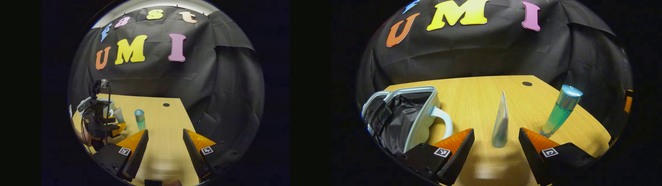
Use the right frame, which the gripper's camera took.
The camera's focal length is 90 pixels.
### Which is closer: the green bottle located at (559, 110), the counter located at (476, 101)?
the green bottle

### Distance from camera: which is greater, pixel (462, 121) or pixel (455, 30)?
pixel (455, 30)

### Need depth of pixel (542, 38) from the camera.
~45.8cm

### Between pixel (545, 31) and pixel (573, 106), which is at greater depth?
pixel (545, 31)

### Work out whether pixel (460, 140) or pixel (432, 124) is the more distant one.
pixel (432, 124)

